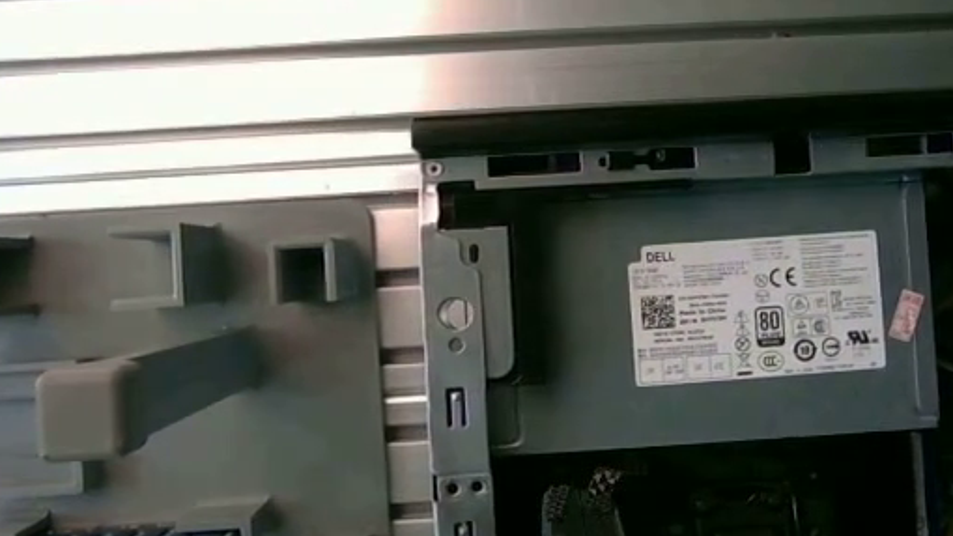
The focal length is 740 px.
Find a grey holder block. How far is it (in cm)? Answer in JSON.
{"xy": [101, 408], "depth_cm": 23.2}
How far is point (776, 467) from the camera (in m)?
0.36
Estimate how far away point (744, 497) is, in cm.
36.1
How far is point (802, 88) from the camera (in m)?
0.39
